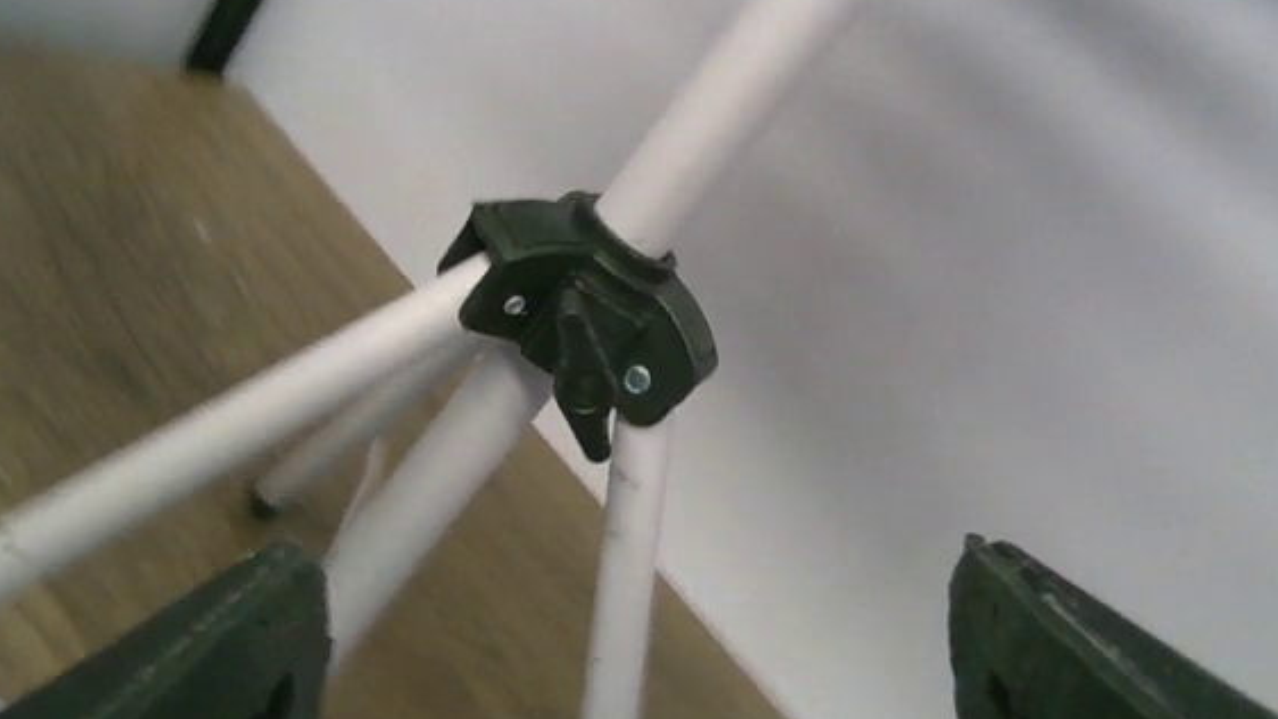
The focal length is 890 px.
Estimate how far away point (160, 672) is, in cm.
6.4
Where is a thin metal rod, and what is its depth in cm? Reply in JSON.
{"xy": [642, 451], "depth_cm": 21.7}
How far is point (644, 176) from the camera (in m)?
0.21
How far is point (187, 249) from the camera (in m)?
0.58
